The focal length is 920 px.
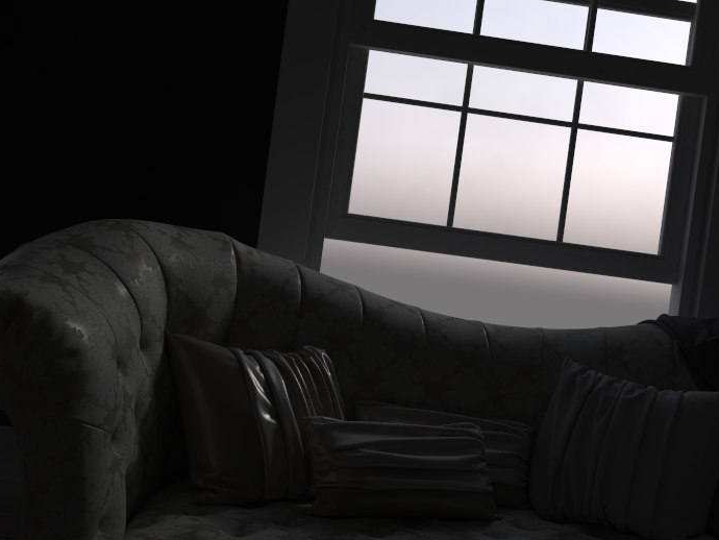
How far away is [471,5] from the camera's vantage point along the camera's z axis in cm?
347

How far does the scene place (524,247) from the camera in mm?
3504

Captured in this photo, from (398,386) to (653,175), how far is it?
1448mm

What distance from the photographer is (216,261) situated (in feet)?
8.83

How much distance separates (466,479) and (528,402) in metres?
0.52

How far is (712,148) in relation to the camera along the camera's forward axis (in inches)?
138

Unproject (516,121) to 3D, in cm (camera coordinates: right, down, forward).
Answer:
(60, -57, 353)

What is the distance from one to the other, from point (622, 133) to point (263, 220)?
4.64ft

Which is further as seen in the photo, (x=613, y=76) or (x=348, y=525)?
(x=613, y=76)

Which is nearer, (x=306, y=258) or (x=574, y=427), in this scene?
(x=574, y=427)

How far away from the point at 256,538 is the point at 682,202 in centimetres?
226

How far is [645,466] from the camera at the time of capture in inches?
97.8

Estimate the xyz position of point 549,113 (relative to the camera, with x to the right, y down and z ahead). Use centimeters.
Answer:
(73, -60, 354)

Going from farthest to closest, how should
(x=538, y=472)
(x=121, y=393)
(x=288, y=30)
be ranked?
1. (x=288, y=30)
2. (x=538, y=472)
3. (x=121, y=393)

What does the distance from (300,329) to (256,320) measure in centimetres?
14

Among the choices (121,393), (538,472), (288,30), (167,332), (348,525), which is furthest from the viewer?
(288,30)

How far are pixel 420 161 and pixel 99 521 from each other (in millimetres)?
2008

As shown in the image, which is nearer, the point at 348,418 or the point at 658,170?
the point at 348,418

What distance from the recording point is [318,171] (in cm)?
343

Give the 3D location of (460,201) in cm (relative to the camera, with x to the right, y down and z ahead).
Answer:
(38, -26, 352)

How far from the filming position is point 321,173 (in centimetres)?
343

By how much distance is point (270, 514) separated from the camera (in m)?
2.26

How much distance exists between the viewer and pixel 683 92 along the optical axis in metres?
3.48
